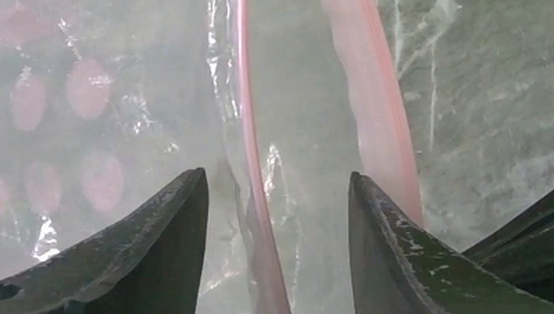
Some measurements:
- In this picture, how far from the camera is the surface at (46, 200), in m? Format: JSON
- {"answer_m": 0.325}
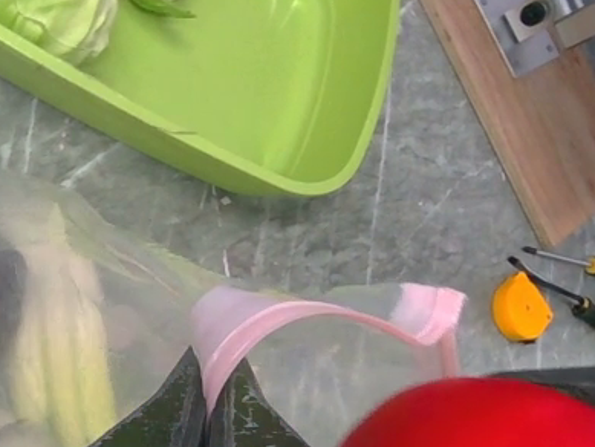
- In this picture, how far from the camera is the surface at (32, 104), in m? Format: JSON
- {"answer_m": 0.433}
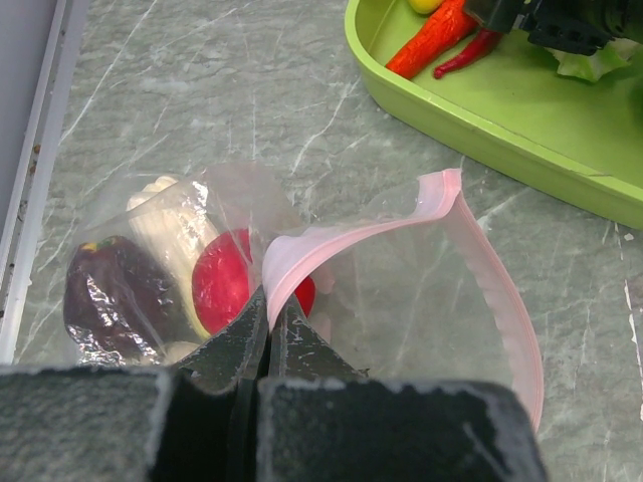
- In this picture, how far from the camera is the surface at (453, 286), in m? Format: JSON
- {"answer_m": 0.369}
